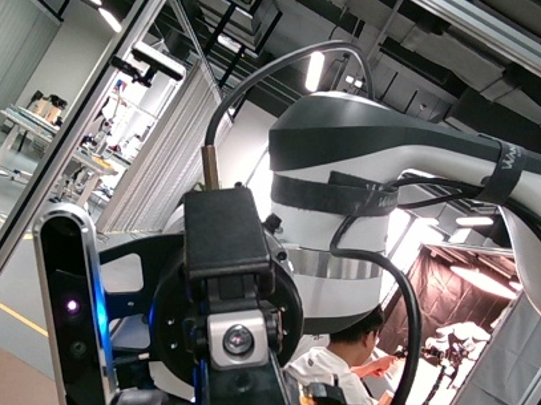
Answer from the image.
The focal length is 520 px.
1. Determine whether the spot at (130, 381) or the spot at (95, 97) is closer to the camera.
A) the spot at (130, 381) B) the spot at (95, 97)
A
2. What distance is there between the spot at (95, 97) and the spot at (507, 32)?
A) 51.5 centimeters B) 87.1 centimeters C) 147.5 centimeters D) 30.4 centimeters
B
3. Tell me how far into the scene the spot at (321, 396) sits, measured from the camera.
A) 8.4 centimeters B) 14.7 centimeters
B
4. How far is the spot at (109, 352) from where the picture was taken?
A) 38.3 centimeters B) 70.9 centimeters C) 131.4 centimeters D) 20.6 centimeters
D
